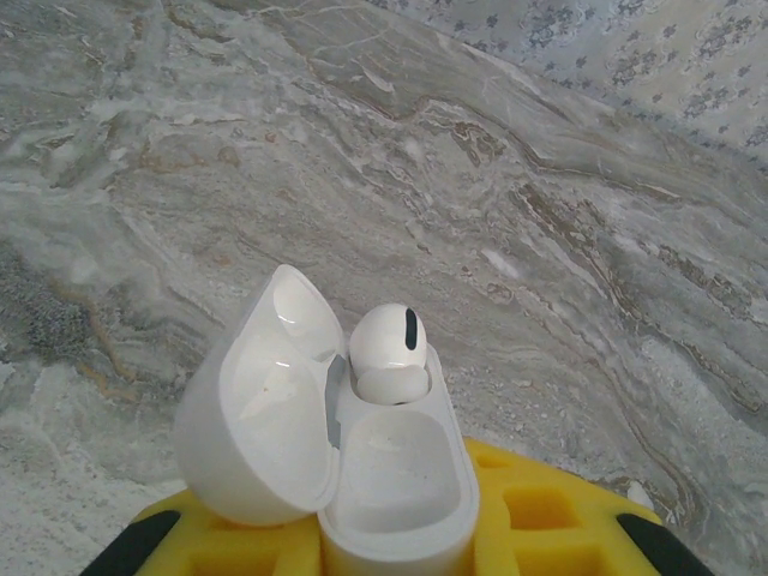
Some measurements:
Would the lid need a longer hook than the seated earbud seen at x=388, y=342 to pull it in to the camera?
No
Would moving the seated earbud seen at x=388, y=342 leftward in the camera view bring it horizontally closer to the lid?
Yes
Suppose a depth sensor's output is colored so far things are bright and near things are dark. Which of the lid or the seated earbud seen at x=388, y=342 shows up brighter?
The seated earbud
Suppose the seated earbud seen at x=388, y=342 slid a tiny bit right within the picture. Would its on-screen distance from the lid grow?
Yes
